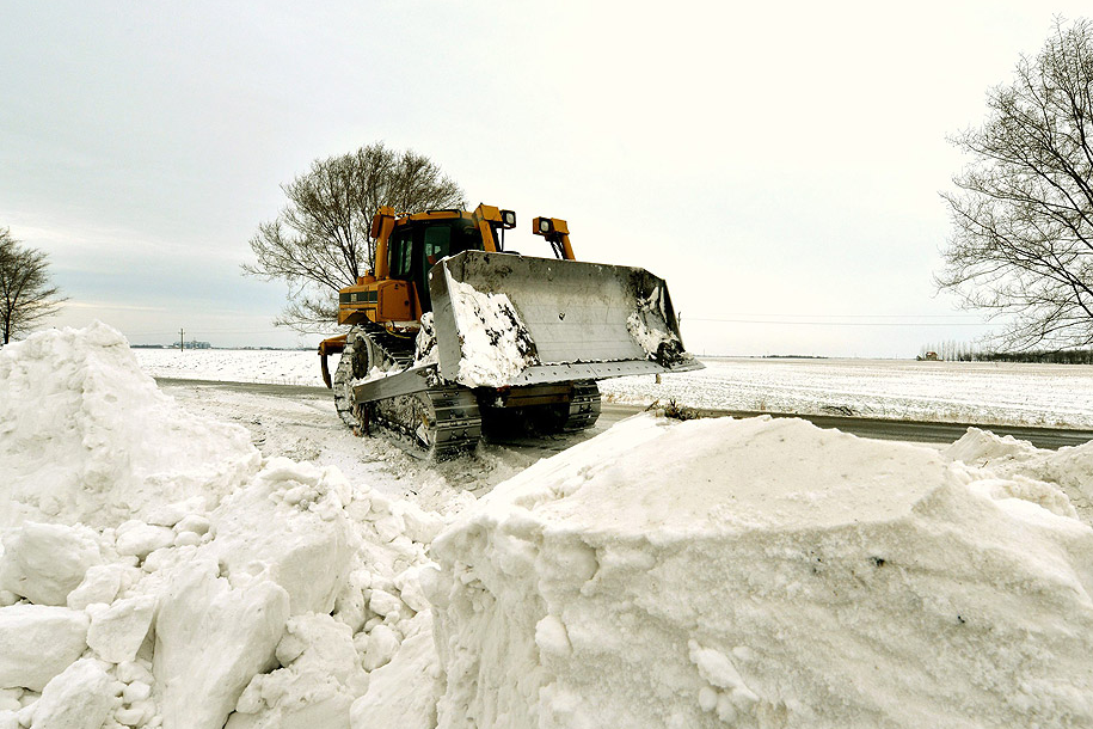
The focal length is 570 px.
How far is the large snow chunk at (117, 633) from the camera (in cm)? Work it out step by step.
Edge pixels: (88, 629), (149, 629)
Real size ≈ 24.0 cm
Size in pixels = 149 − 88 = 61 px
Depth = focal length × real size ÷ size in pixels = 570 × 24.0 ÷ 61 = 224.3 cm
